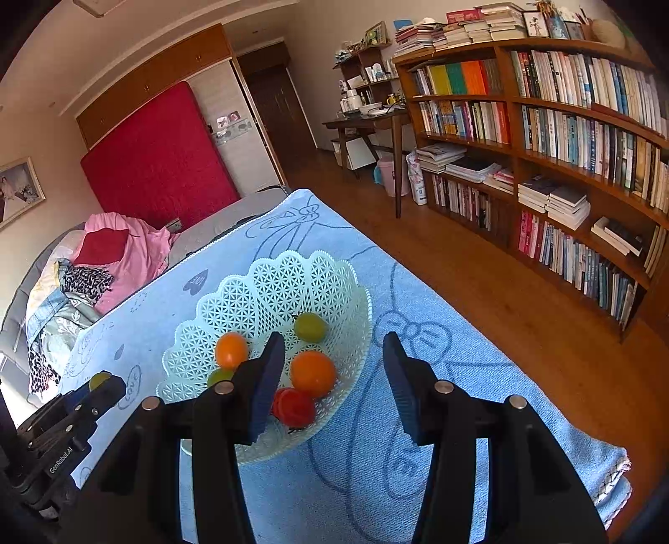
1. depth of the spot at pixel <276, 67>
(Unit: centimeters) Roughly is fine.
396 centimeters
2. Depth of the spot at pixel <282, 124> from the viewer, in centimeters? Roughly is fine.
460 centimeters
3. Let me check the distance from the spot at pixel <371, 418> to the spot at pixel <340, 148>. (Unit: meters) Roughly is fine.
2.99 meters
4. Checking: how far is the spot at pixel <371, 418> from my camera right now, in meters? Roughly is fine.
0.17 meters
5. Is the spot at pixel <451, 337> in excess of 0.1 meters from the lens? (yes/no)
Yes
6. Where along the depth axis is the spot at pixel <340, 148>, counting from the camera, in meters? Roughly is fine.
2.71 meters
